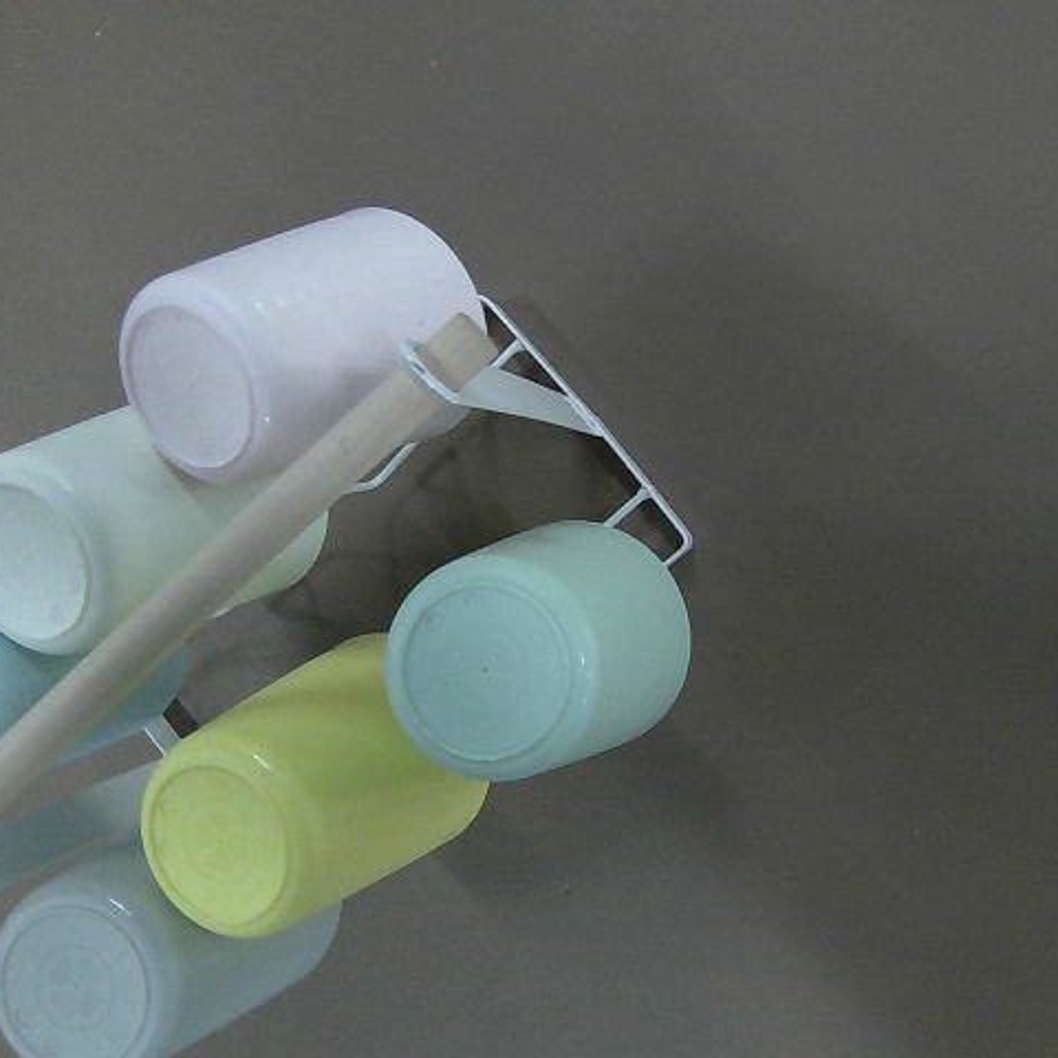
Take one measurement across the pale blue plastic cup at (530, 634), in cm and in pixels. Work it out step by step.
Real span ≈ 5.9 cm
Edge pixels: (497, 542), (576, 760)
Apparent span = √((576 − 497)² + (760 − 542)²) = 232 px
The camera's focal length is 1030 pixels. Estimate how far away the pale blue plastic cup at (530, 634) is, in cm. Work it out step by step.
Distance = focal length × real span / apparent span = 1030 × 5.9 / 232 = 26.2 cm
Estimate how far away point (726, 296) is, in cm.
40.4
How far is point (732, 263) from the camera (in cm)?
40.3
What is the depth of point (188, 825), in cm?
27.2
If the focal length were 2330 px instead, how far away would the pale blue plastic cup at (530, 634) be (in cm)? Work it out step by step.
Distance = focal length × real span / apparent span = 2330 × 5.9 / 232 = 59.3 cm
